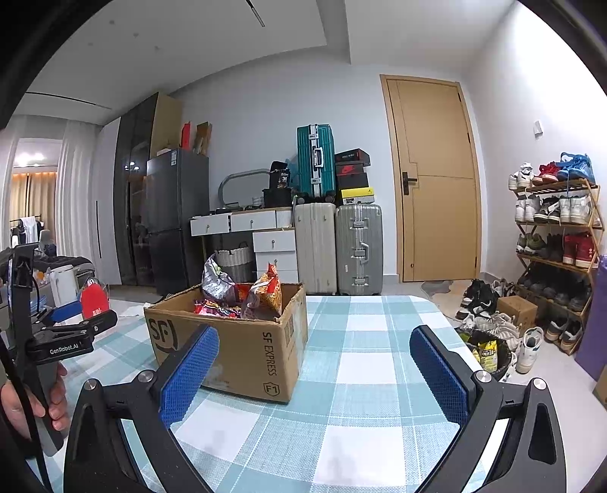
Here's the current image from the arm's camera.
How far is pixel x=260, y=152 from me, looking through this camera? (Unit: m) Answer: 2.5 m
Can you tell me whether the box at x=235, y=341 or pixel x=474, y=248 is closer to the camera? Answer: The box at x=235, y=341
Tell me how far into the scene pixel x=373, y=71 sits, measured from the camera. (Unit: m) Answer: 2.0 m
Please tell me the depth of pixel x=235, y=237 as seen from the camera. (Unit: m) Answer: 2.3 m
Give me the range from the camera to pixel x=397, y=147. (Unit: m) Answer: 2.3 m
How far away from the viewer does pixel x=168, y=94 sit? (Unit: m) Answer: 2.3 m
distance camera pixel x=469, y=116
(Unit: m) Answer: 2.0 m
